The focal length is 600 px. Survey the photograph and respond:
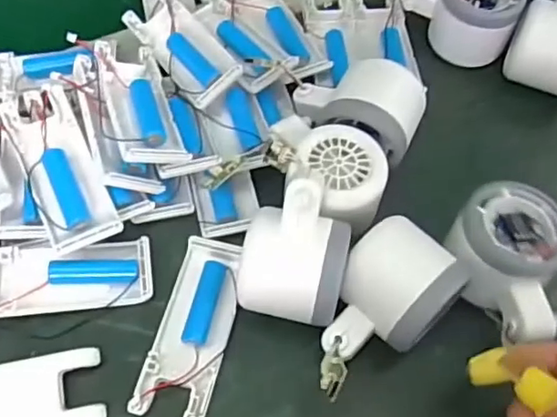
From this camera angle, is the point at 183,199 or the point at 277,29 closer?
the point at 183,199

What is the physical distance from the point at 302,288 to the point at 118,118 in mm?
154

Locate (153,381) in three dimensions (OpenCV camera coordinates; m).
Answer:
(-0.068, 0.094, 0.323)

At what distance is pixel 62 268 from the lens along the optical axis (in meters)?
0.345

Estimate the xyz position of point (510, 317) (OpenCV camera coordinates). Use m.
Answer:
(0.123, 0.058, 0.316)

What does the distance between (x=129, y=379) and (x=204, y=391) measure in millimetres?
42

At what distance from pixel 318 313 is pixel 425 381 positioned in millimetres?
75

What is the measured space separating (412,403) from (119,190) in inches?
8.12

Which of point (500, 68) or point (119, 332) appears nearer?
point (119, 332)

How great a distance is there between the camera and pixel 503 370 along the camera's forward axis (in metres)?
0.293

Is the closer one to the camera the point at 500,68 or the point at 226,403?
the point at 226,403

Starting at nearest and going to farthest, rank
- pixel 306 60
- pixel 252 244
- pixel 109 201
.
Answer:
1. pixel 252 244
2. pixel 109 201
3. pixel 306 60

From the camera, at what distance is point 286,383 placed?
329 millimetres

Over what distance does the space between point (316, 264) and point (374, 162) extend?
0.077m

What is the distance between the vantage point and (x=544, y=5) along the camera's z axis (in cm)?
40.9

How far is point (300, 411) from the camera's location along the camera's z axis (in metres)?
0.323

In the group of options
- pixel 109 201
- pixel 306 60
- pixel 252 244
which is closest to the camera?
pixel 252 244

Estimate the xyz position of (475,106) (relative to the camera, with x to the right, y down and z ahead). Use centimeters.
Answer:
(14.5, -7.5, 43.7)

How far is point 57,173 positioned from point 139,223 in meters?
0.057

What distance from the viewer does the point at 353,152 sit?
34.8 centimetres

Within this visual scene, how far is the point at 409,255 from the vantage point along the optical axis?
328 millimetres

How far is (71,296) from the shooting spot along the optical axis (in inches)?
13.47

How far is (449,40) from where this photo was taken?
17.32 inches
